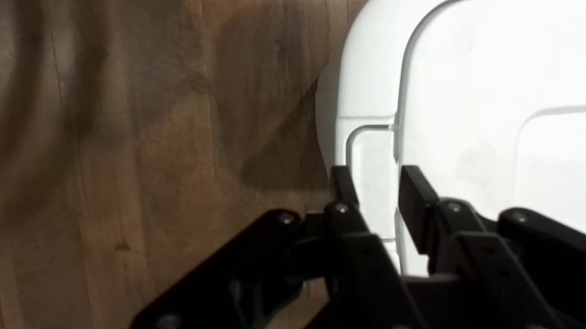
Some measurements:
- Range to the floor near column 153, row 123 (centimetres)? A rough figure will do.
= 84
- How far does the floor near column 153, row 123 sit from pixel column 165, row 169 (centimetres)? A rough figure will do.
= 10
- Which one is closer up, pixel column 450, row 205 or pixel column 165, row 169?
= pixel column 450, row 205
- From this vantage point, how far off is pixel column 148, row 106 (centimetres)? A rough figure will do.
= 84
